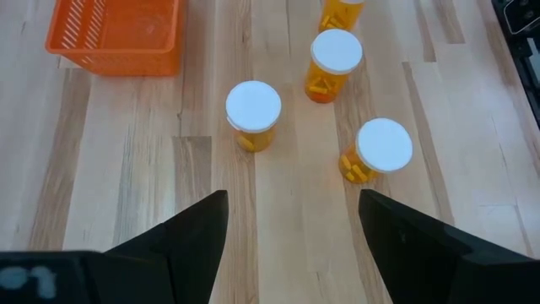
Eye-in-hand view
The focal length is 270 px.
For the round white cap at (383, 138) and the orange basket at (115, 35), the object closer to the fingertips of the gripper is the round white cap.
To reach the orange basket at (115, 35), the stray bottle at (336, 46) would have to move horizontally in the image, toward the left.
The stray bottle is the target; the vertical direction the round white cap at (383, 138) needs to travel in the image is up.
